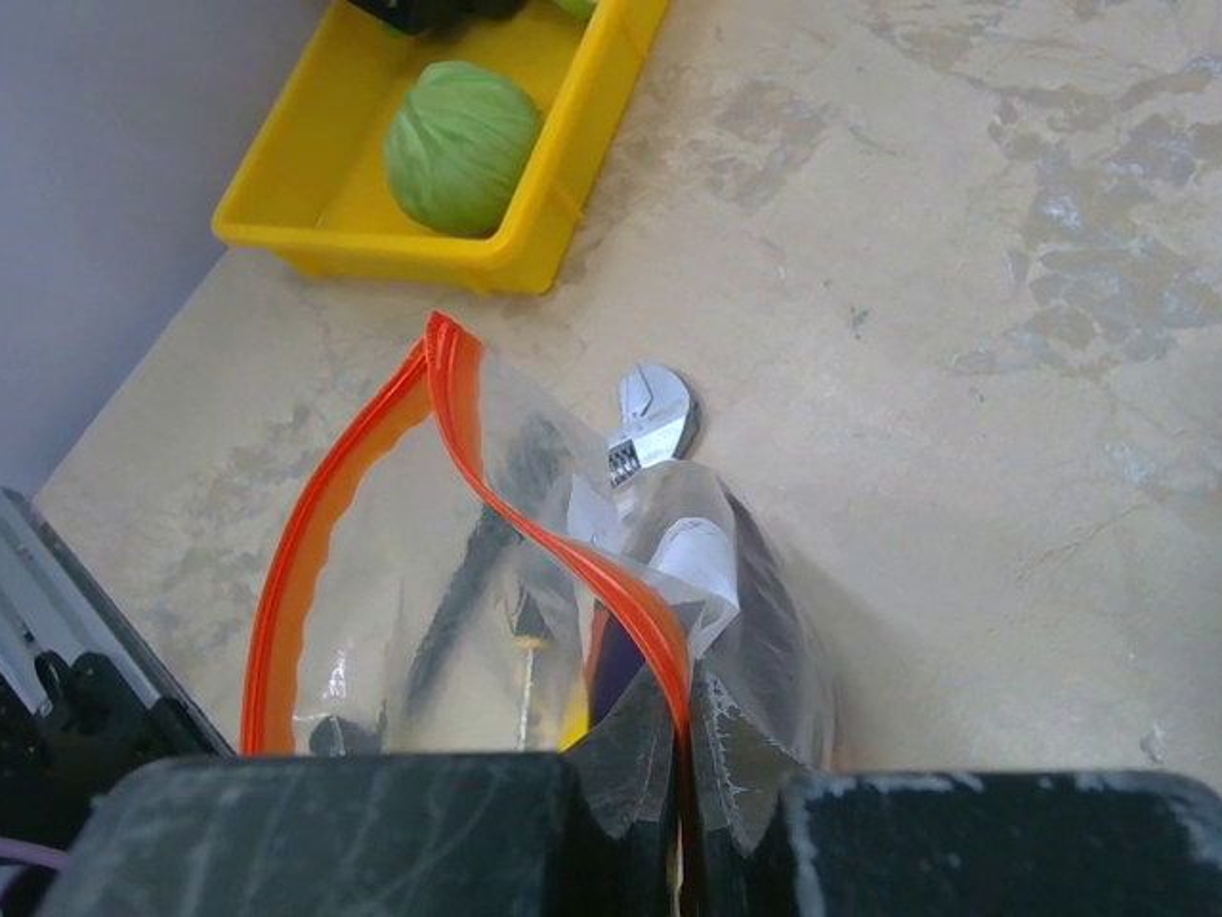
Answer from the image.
Tell me how wide the pale-green cabbage located at [463, 132] is. Measure in metres. Roughly is fine.
0.08
Quick one: depth of the pale-green cabbage located at [463, 132] in metres? Roughly is fine.
0.45
